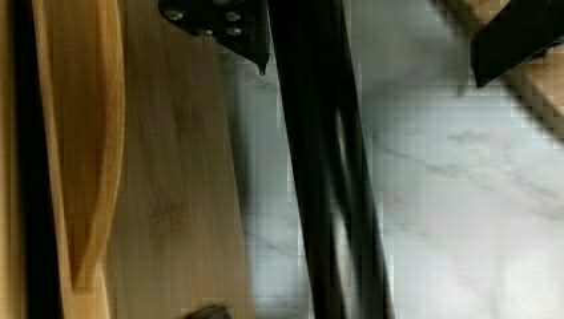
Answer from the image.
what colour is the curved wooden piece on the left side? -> it's a warm orangey brown.
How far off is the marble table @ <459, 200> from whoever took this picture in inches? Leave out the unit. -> 7.4
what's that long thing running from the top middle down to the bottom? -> it's a smooth, glossy bar or tube, though i can't tell exactly what it's for.
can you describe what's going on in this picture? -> it's a close-up, slightly blurry view over a pale marble-patterned surface, with wooden pieces along the left and in the top right corner. a shiny dark tube-like shape runs down through the middle. black parts that look like gripper hardware poke in from the top.
